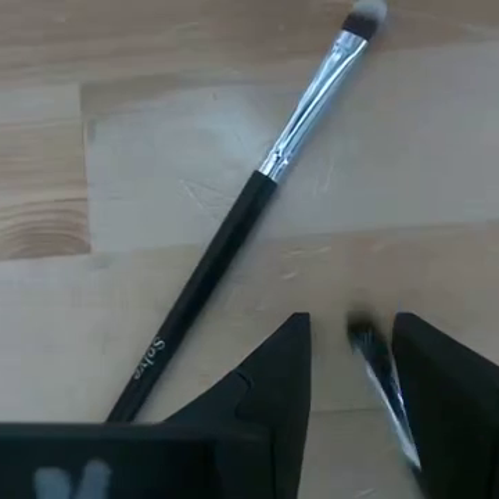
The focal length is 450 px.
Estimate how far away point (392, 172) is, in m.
0.11
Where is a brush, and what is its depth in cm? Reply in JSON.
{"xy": [362, 22], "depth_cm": 10.6}
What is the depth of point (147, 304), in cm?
10.8
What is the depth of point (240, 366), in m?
0.08
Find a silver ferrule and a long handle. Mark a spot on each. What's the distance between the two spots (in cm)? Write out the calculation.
Silver ferrule: pixel (347, 47), depth ≈ 10.6 cm
Long handle: pixel (258, 191), depth ≈ 10.5 cm
Difference across the image ≈ 4.0 cm
Depth difference = 10.6 - 10.5 = 0.1 cm
Total distance = sqrt(difference across the image^2 + depth difference^2) = sqrt(4.0^2 + 0.1^2) = 4.0 cm
